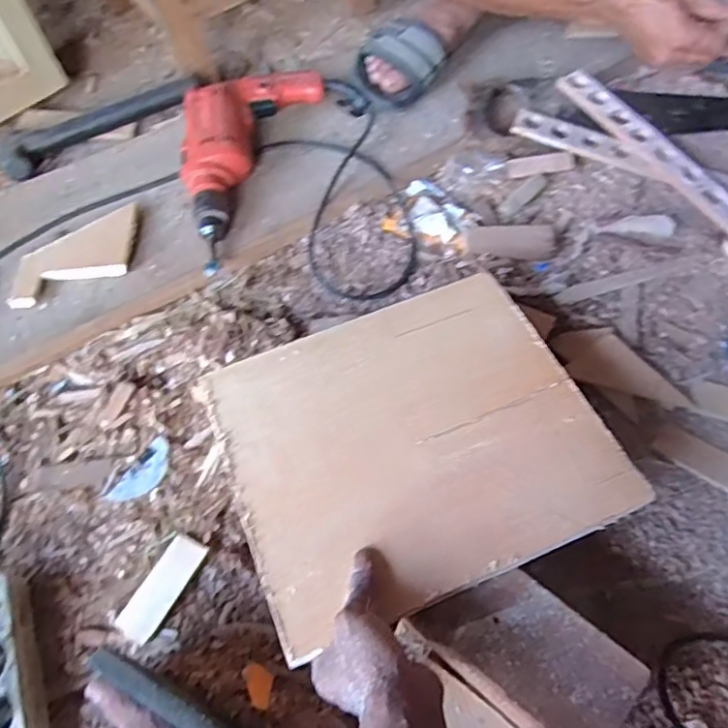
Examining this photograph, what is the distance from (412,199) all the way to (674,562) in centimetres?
52.1

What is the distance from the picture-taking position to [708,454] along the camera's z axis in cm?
61.9

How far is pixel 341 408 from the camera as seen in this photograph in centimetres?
56.0

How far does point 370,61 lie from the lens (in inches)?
34.20

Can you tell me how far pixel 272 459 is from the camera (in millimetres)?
539

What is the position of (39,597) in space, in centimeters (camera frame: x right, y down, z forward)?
(-30.8, 22.1, 57.3)

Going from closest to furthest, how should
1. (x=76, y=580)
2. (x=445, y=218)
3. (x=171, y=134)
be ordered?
(x=76, y=580) → (x=445, y=218) → (x=171, y=134)

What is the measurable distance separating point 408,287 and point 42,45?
2.184ft

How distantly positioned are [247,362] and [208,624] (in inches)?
9.62

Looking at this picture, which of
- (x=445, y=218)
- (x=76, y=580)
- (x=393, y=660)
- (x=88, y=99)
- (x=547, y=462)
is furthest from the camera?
(x=88, y=99)

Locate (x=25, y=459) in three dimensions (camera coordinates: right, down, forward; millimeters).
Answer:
(-363, 102, 649)

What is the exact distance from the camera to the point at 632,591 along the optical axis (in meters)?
0.56

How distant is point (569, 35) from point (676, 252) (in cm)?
39.6

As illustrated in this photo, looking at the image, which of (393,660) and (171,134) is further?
(171,134)

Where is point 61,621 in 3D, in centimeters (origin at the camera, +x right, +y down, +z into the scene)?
(-28.0, 23.8, 56.1)

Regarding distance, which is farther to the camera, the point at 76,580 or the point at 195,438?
the point at 195,438

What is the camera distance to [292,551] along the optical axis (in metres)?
0.49

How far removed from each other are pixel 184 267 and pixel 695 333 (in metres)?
0.60

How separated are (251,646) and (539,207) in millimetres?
639

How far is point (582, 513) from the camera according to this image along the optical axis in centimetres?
49.4

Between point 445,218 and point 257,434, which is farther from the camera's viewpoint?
point 445,218

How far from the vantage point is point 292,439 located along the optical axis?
0.55m

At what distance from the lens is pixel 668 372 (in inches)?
26.51
